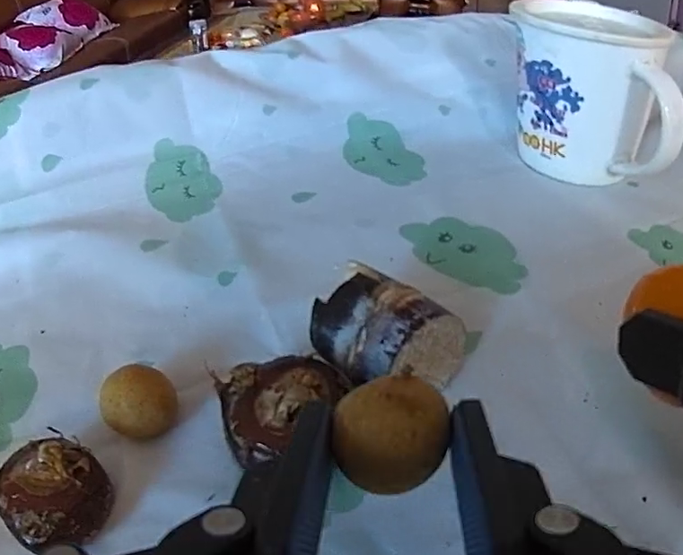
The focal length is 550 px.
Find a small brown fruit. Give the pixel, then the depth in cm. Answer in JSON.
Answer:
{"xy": [391, 444], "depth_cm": 10.5}

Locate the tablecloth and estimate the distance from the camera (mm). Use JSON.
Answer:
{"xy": [228, 249], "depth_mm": 253}

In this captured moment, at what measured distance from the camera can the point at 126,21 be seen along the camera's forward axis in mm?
2737

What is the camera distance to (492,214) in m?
0.271

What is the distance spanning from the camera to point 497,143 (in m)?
0.342

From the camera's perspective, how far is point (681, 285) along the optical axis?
12.3cm

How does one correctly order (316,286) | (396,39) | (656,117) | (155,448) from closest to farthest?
(155,448)
(316,286)
(656,117)
(396,39)

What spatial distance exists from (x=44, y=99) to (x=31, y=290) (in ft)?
0.460

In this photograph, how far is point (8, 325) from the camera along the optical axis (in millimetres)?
224

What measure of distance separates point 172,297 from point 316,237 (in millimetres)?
74

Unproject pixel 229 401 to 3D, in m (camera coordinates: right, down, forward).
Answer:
(-0.035, 0.038, 0.163)

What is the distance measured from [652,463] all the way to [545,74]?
20.7cm

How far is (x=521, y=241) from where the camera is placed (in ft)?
0.824

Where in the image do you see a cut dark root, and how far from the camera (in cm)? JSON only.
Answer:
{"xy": [389, 325], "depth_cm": 16.5}

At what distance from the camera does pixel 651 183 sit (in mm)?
293

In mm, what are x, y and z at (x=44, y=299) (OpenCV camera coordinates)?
(-144, 10, 239)

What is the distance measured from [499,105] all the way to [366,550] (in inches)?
11.95

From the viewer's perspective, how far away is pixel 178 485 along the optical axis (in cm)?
16.1

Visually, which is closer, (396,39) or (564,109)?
(564,109)

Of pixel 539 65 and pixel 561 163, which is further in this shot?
pixel 561 163
